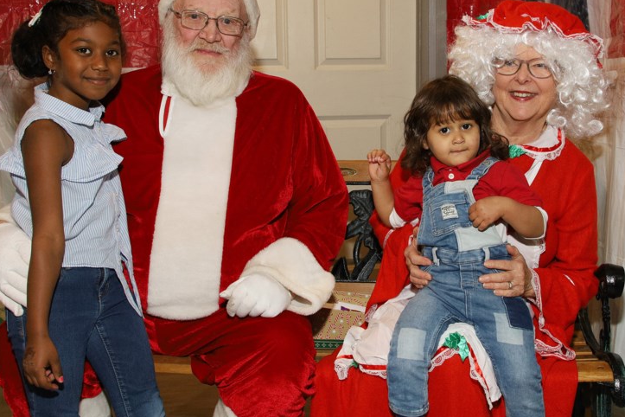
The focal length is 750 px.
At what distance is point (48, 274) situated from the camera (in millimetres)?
1711

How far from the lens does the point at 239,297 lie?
82.6 inches

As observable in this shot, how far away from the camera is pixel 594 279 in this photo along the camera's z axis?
2176 millimetres

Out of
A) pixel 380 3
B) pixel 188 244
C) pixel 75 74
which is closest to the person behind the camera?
pixel 75 74

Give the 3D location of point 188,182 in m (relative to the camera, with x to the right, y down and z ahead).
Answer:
(-0.38, -0.08, 2.29)

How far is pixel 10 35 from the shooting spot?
3.73m

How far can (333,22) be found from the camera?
419 cm

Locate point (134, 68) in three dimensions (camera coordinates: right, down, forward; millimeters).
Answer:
(-942, -738, 3955)

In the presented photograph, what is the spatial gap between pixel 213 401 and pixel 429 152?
1.69 m

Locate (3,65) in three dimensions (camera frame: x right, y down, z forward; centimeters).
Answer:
(-155, -72, 375)

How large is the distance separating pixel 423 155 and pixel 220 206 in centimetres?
64

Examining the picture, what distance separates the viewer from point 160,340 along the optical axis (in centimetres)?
229

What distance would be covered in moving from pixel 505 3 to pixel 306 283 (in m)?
1.03

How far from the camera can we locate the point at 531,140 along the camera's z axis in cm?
226

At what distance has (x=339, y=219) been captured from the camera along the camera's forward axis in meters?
2.43

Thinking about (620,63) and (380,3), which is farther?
(380,3)

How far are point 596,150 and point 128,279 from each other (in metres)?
1.64

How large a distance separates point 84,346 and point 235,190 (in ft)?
2.28

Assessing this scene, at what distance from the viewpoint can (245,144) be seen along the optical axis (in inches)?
92.2

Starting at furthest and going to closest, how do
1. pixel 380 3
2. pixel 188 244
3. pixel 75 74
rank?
pixel 380 3, pixel 188 244, pixel 75 74

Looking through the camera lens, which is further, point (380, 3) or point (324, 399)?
point (380, 3)

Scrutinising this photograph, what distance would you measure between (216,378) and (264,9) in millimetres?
2576
